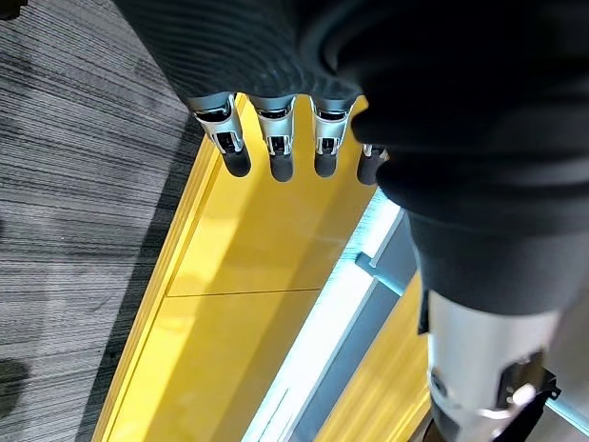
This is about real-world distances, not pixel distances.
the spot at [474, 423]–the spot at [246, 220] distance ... 18.1 inches
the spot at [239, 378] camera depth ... 27.4 inches
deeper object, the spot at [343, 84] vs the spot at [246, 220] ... The spot at [246, 220]
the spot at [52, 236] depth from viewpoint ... 22.3 inches
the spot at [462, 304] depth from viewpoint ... 2.6 inches
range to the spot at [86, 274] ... 24.5 inches
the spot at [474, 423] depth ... 3.1 inches
